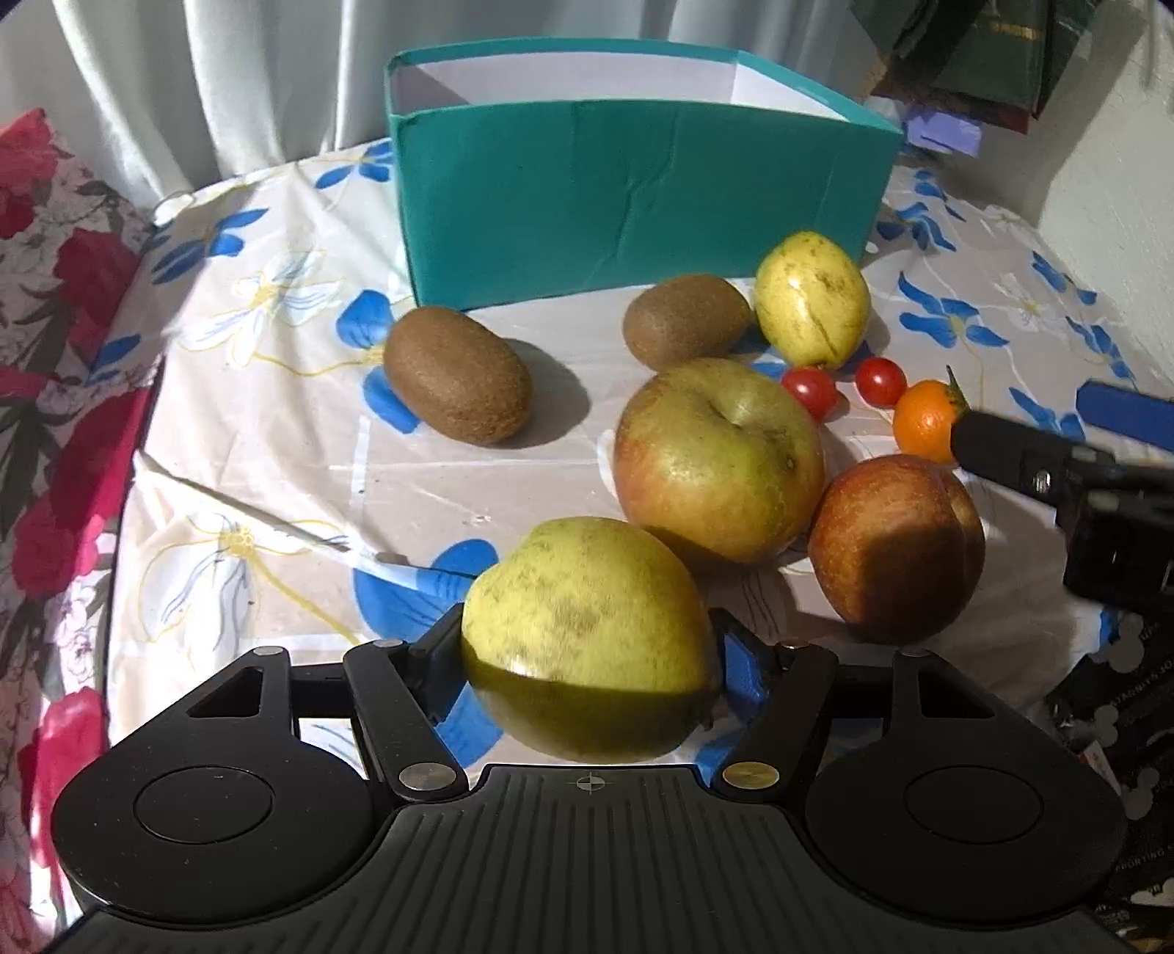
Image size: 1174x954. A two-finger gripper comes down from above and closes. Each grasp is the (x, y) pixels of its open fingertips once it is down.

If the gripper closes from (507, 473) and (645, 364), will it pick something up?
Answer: No

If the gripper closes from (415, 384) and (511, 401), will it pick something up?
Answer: No

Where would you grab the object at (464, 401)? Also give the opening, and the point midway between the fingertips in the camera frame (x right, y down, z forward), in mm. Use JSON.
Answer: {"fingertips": [[372, 371], [564, 418]], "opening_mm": 90, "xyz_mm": [-52, -38, 220]}

